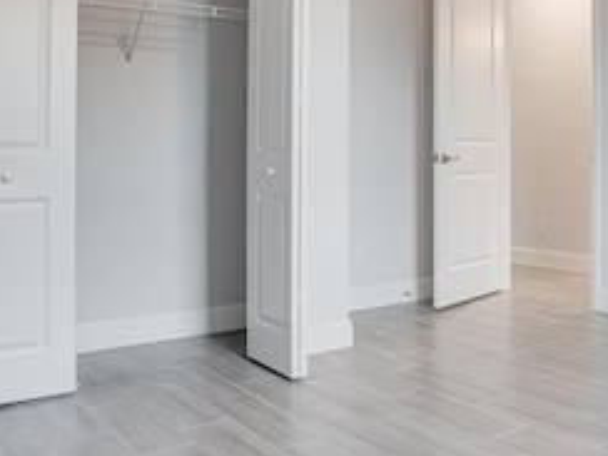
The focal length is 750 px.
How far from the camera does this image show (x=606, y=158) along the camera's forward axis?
4524mm

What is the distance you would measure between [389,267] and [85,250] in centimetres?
192

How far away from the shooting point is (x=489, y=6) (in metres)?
4.99

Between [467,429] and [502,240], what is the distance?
8.84 ft

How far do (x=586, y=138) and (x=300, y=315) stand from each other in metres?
3.84

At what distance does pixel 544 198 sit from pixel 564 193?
224 millimetres

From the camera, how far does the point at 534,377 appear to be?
11.0ft

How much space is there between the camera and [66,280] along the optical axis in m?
3.36

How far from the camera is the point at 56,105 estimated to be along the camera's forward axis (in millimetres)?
3279

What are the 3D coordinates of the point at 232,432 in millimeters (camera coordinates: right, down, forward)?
(-232, 731, 2897)

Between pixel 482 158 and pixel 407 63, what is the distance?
0.83 m

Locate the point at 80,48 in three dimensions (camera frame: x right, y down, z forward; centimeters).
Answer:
(-110, -93, 403)

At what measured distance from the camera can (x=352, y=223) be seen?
16.1ft

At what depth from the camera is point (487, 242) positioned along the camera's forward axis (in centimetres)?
513

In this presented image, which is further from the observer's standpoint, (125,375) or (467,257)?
(467,257)

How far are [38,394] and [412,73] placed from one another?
9.93 ft

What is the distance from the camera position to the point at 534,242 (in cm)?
662

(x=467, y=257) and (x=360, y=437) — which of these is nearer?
(x=360, y=437)

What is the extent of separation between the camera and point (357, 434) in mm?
2797

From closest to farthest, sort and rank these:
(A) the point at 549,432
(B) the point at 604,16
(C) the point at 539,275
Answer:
(A) the point at 549,432 < (B) the point at 604,16 < (C) the point at 539,275

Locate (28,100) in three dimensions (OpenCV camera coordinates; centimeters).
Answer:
(-107, -52, 323)

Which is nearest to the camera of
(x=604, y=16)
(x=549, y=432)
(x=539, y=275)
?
(x=549, y=432)

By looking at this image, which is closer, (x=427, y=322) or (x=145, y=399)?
(x=145, y=399)
